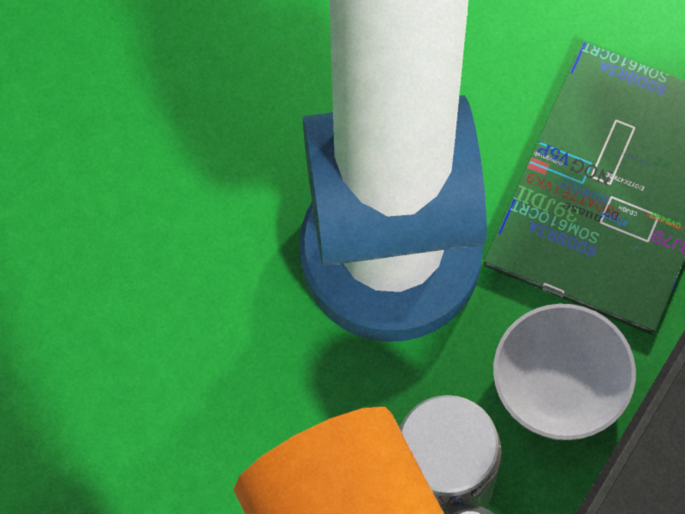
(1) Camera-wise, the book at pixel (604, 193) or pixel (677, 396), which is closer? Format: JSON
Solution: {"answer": "pixel (677, 396)"}
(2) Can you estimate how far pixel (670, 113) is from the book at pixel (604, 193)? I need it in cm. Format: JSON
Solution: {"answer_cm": 9}
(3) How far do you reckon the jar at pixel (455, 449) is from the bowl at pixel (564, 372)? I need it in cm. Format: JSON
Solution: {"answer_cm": 16}
